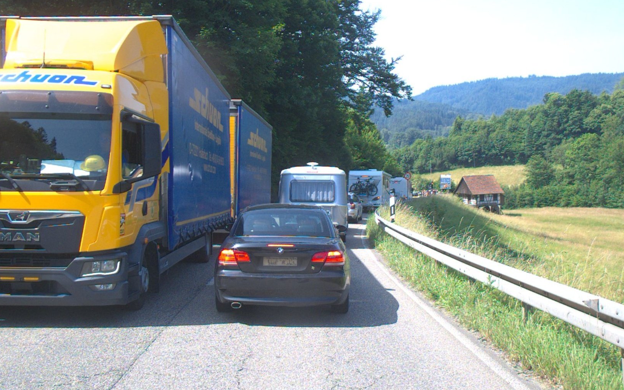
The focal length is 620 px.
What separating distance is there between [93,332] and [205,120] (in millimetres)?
6212

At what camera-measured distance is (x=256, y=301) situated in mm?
7198

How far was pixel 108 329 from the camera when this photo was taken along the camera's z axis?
23.0 feet

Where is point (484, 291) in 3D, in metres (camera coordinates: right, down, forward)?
(2.19, 1.17, 7.91)

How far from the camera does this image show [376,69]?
6713cm

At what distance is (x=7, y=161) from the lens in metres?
8.65

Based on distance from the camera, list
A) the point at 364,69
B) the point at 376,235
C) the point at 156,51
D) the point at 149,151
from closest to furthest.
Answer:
the point at 149,151 < the point at 156,51 < the point at 376,235 < the point at 364,69

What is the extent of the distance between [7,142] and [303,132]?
45.3 meters

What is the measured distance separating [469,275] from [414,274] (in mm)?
1576

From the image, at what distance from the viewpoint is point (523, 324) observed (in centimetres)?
633

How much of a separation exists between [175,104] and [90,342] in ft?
13.9

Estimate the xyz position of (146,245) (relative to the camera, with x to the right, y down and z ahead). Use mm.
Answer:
(-2199, 638, 8228)

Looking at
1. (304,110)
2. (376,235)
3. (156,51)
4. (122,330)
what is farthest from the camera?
(304,110)

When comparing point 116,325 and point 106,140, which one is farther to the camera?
point 106,140

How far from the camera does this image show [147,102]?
9.04m

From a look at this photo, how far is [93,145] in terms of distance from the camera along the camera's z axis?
9.50 meters

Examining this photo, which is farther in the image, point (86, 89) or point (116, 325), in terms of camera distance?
point (86, 89)

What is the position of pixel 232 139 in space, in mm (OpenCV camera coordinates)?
(-2310, -1531, 18026)

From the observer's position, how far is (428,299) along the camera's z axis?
9326 mm

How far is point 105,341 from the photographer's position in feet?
21.4

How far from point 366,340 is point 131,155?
13.5 feet

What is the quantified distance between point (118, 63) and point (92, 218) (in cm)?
231

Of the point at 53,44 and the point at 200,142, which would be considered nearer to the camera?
the point at 53,44
